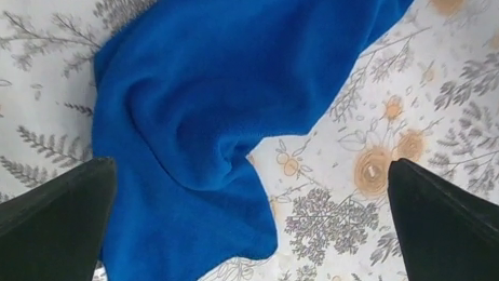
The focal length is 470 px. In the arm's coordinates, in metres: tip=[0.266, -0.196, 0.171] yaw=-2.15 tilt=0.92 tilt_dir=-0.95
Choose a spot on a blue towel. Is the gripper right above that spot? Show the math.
Blue towel: at (224, 69)
Where the gripper would land: (154, 131)
Offset right in the picture ≈ 0.049 m
Offset up in the picture ≈ 0.038 m
Picture right, in the arm's axes = (cos(yaw), sin(yaw)) = (cos(-2.15), sin(-2.15)) = (-0.547, -0.837)
Picture up, in the arm's axes = (-sin(yaw), cos(yaw)) = (0.837, -0.547)
Move = offset right · picture right + offset up · picture up = 0.049 · (-0.547, -0.837) + 0.038 · (0.837, -0.547) = (0.005, -0.062) m
Goal = tip + move = (0.266, -0.196) + (0.005, -0.062) = (0.271, -0.258) m
Length of the move = √(0.005² + (-0.062)²) = 0.062 m
Lined up (within 0.02 m)? 0.062 ≥ 0.02, so no
